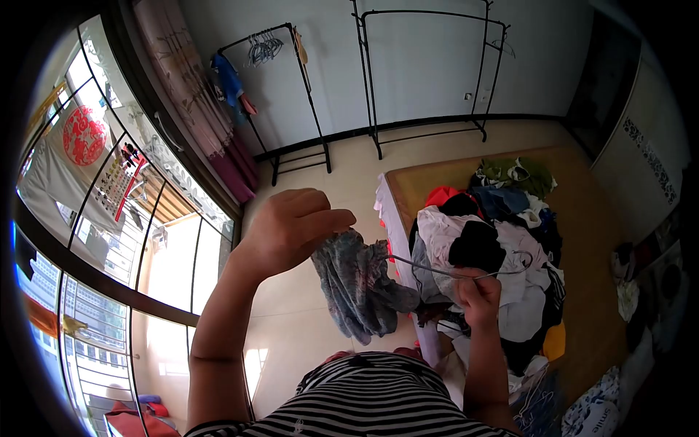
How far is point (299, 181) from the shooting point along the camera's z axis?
1.88 m

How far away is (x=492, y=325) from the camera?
270 millimetres

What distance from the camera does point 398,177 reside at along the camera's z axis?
3.715 ft

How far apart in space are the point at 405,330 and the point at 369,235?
658 mm

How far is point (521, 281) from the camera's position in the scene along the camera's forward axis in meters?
0.62

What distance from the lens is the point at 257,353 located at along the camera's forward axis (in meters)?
1.21

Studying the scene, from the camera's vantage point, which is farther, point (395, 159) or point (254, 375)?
point (395, 159)

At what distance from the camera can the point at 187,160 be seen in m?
1.09

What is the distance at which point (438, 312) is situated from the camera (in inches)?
30.73

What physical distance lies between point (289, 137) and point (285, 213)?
1.96m

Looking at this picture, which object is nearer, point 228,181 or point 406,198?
point 406,198

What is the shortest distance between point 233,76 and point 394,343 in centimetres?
206.2

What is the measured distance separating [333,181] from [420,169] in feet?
2.85

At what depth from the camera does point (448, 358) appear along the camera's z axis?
2.264 ft

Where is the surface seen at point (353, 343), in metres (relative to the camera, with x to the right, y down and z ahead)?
(-0.016, 0.745, 1.205)

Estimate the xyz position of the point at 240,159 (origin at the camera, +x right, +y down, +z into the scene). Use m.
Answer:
(-0.931, -0.490, 1.594)

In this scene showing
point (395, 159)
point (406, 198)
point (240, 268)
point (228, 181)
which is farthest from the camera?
point (395, 159)

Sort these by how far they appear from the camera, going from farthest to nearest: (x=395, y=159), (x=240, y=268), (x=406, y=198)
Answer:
(x=395, y=159) → (x=406, y=198) → (x=240, y=268)

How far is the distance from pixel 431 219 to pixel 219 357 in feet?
2.82

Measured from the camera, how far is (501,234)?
2.356 ft

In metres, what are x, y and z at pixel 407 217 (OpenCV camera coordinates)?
(0.233, -0.010, 1.013)

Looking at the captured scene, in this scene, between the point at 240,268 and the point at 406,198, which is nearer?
the point at 240,268

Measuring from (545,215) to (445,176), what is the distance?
577 millimetres
